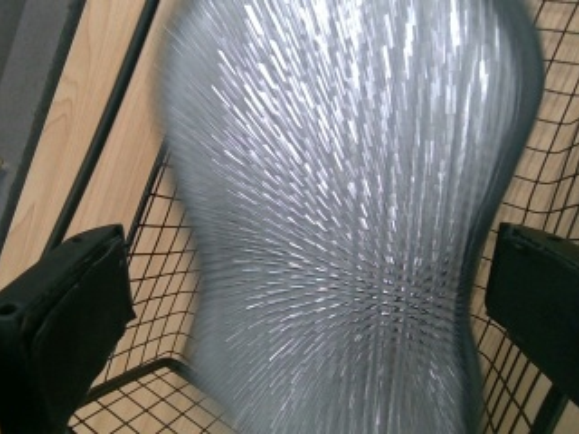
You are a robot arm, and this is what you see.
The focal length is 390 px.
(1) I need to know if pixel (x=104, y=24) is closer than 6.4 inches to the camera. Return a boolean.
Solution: false
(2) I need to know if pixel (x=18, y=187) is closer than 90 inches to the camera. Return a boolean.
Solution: true
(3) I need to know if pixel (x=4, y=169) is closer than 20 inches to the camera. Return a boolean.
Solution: false
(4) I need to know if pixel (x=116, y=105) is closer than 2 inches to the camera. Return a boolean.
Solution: false
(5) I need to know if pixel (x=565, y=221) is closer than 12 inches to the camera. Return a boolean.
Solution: true
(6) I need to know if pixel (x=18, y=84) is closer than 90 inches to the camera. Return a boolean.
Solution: true
